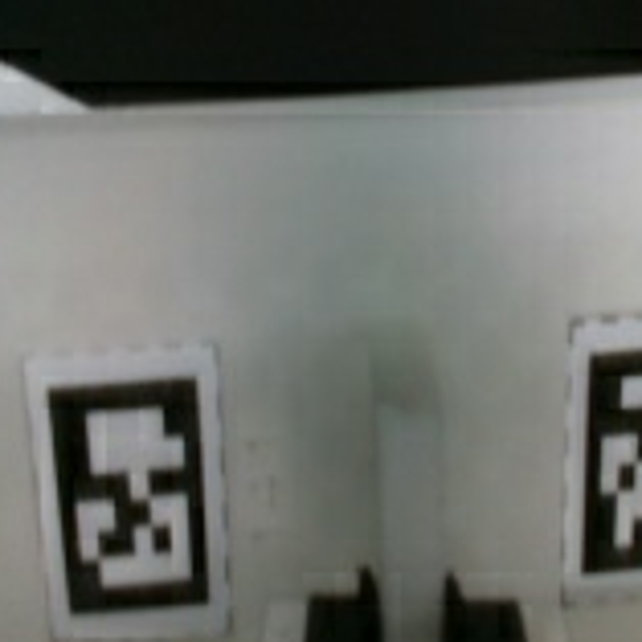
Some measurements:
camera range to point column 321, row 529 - 12 cm
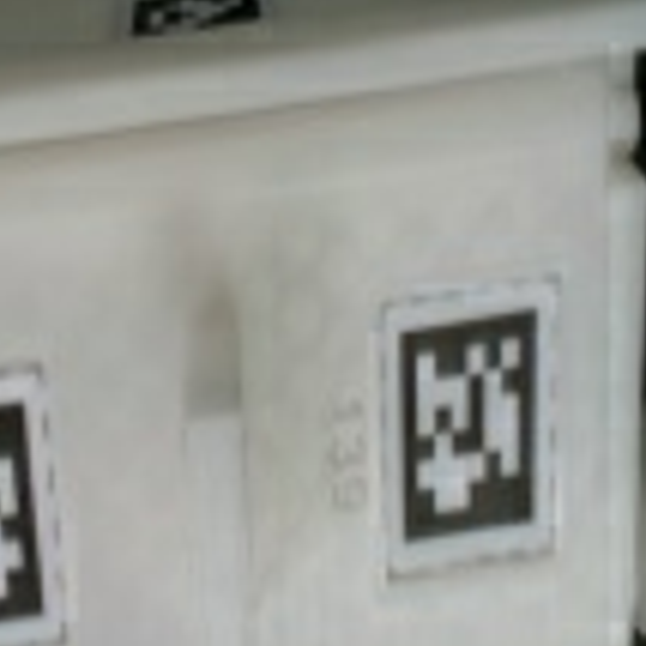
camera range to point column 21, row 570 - 14 cm
